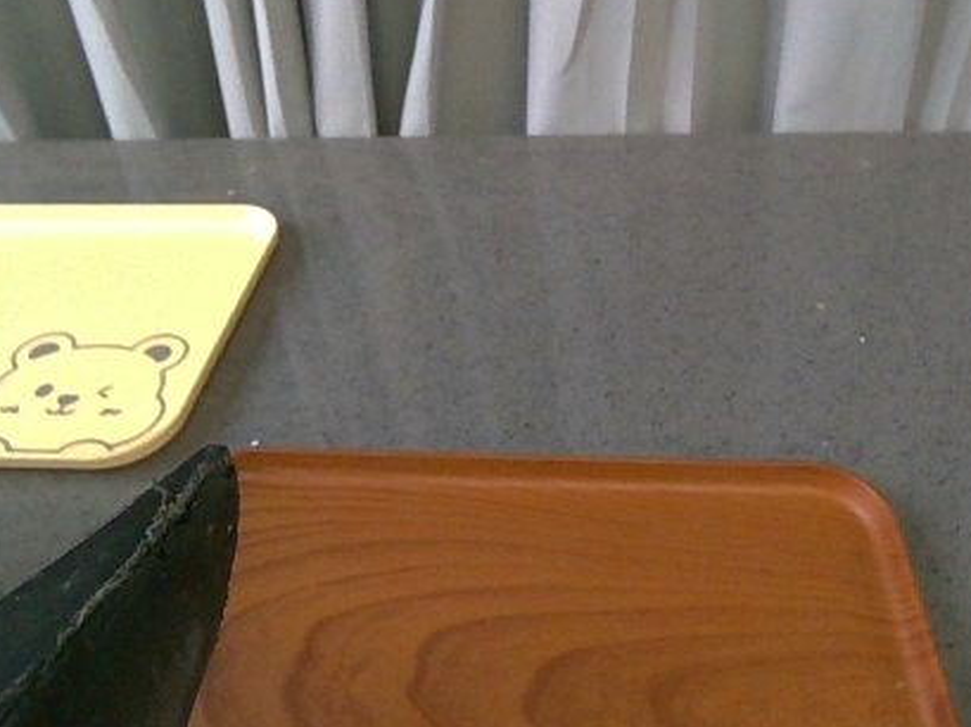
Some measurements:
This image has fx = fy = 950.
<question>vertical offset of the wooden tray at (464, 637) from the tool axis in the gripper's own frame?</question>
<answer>Down by 227 mm</answer>
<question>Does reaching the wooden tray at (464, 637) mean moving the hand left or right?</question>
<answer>Left</answer>
